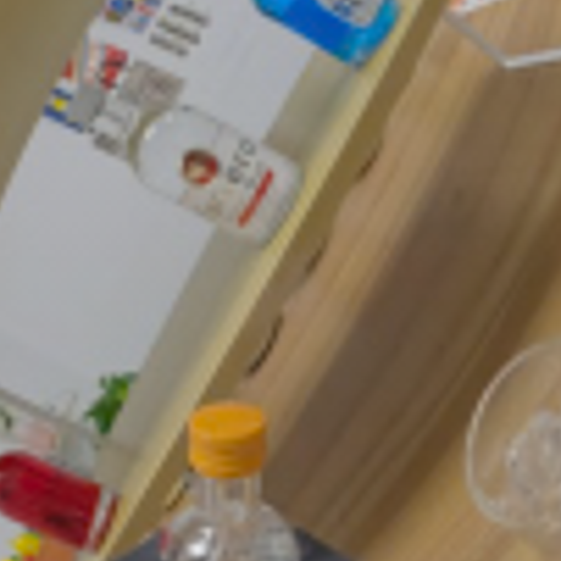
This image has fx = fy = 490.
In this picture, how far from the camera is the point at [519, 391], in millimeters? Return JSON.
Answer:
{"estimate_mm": 161}
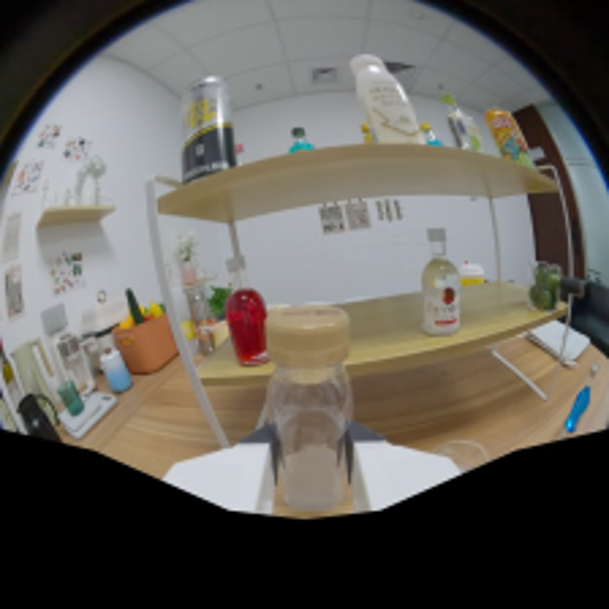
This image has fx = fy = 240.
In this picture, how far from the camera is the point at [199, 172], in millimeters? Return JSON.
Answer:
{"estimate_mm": 164}
